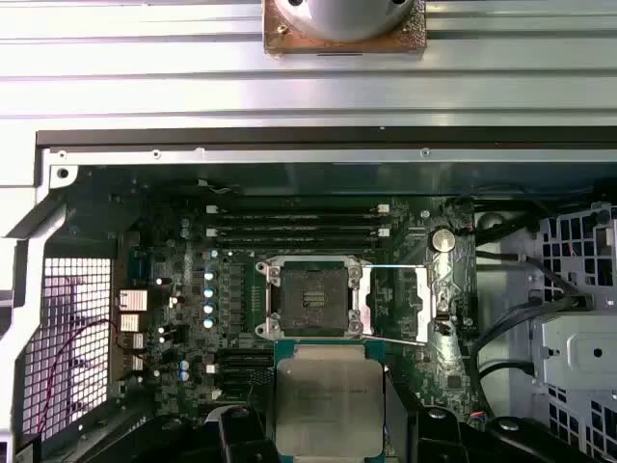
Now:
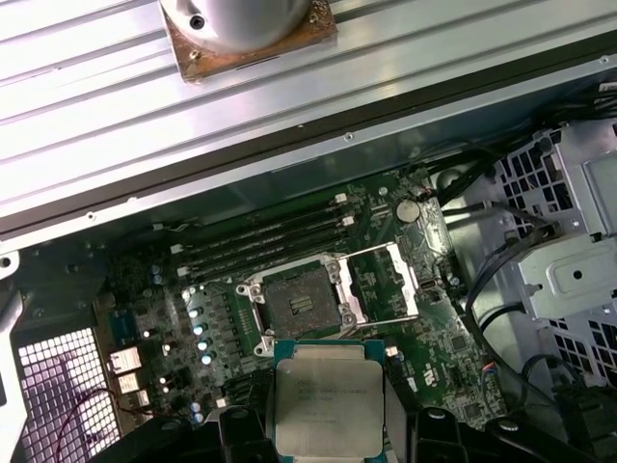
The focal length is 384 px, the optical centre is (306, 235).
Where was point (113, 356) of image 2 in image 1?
[122, 293]
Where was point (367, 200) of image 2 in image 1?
[407, 218]
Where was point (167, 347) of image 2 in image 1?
[174, 300]
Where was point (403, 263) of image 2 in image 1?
[427, 289]
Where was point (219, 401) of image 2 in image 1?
[209, 367]
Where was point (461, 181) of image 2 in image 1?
[503, 227]
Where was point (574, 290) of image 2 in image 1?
[589, 366]
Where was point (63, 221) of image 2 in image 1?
[129, 151]
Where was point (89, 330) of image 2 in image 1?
[108, 261]
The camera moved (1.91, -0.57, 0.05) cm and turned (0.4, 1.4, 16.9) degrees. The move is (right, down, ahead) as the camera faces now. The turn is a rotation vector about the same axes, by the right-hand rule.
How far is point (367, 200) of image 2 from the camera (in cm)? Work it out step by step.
Match in image 1: (407, 218)
Lens distortion: small
Without the rotation = (407, 218) rotated by (-0.4, -1.4, -16.9) degrees = (388, 194)
Disparity in x = 388 − 367 = 21 px
Pixels from centre = 388 − 306 = 82 px
Depth = (focal length × move right − pixels from centre × move ahead) ÷ disparity = (384 × 1.91 − 82 × 0.05) ÷ 21 = (733.44 − 4.1) ÷ 21 = 729.34 ÷ 21 = 34.7 cm
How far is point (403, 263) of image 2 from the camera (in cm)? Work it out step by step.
Match in image 1: (427, 289)
Lens distortion: small
Without the rotation = (427, 289) rotated by (-0.4, -1.4, -16.9) degrees = (428, 255)
Disparity in x = 428 − 403 = 25 px
Pixels from centre = 428 − 306 = 122 px
Depth = (focal length × move right − pixels from centre × move ahead) ÷ disparity = (384 × 1.91 − 122 × 0.05) ÷ 25 = (733.44 − 6.1) ÷ 25 = 727.34 ÷ 25 = 29.1 cm
